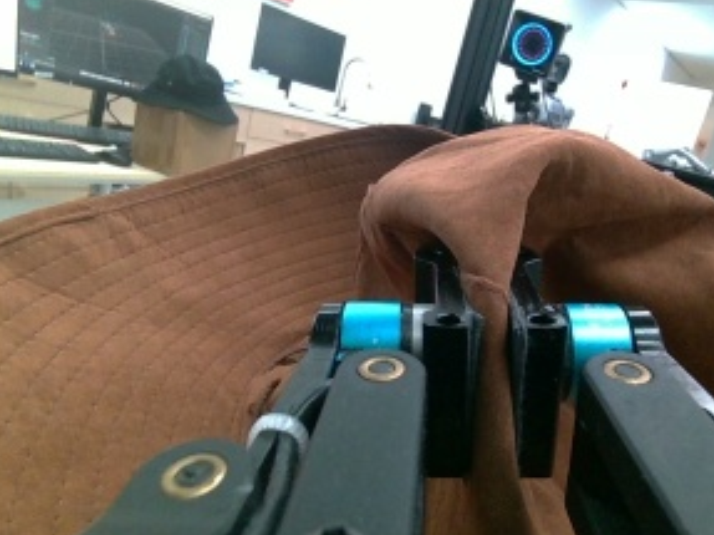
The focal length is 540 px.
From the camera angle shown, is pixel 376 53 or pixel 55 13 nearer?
pixel 55 13

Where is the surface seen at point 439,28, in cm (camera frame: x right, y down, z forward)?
(64.0, -185.3, 410.4)

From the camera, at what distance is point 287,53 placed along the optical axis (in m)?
3.312

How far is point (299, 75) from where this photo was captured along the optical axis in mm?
3400

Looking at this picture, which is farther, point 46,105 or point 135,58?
point 46,105

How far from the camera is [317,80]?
3.490 metres

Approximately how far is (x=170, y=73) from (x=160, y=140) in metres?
0.186

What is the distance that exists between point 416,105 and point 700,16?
3.226 m

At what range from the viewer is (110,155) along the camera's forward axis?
154.9 centimetres

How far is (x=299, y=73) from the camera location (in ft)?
11.131

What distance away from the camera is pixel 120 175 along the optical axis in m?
1.466

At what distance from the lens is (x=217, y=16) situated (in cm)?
306.9

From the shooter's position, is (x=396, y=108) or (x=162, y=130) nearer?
(x=162, y=130)

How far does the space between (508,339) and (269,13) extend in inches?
136.39

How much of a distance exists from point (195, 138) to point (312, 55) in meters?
2.062

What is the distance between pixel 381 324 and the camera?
0.088 m

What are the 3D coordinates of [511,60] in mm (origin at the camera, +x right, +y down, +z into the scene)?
(360, -483, 1219)
